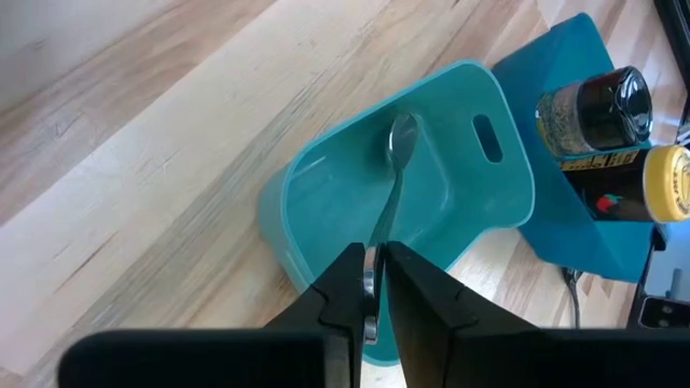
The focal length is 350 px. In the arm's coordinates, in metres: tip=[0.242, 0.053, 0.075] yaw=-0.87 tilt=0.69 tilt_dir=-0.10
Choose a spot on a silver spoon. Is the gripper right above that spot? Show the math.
Silver spoon: at (402, 141)
Going straight down, the gripper lands at: (282, 250)
Error right in the picture ≈ 0.075 m
Error up in the picture ≈ 0.067 m
Picture right, in the arm's axes = (cos(yaw), sin(yaw)) = (cos(-0.87), sin(-0.87)) = (0.645, -0.764)
Picture up, in the arm's axes = (-sin(yaw), cos(yaw)) = (0.764, 0.645)
Move = error right × picture right + error up × picture up = 0.075 × (0.645, -0.764) + 0.067 × (0.764, 0.645) = (0.100, -0.014) m
Goal = tip + move = (0.242, 0.053) + (0.100, -0.014) = (0.342, 0.039) m
Distance to move = √(0.100² + (-0.014)²) = 0.101 m
Lined up (within 0.02 m)? 0.101 ≥ 0.02, so no
